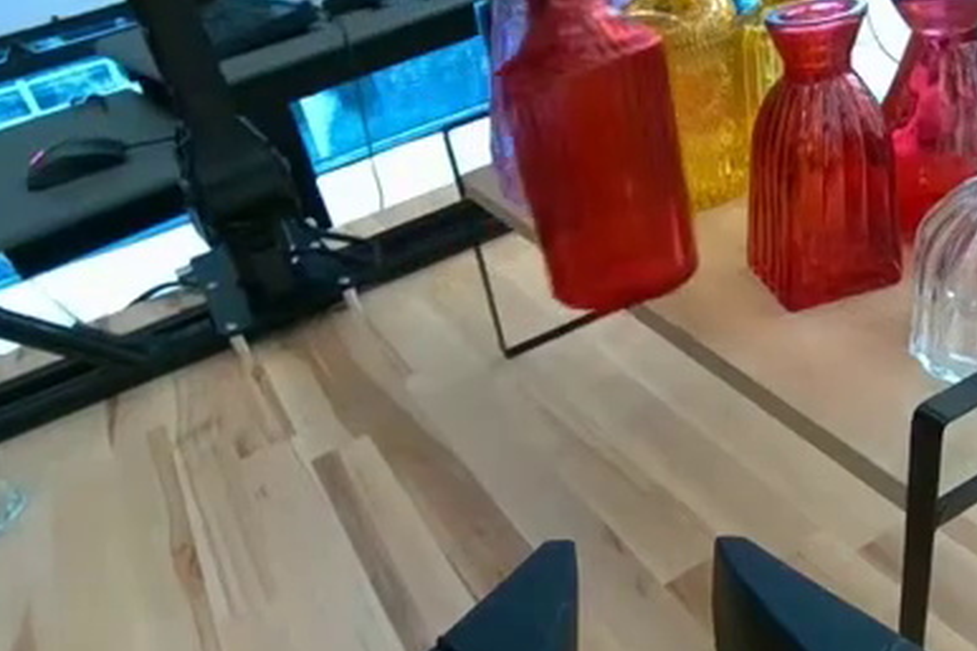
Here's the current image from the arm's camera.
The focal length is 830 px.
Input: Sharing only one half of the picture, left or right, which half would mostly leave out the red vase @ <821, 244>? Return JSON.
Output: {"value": "left"}
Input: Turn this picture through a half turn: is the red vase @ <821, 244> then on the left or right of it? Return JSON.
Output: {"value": "left"}
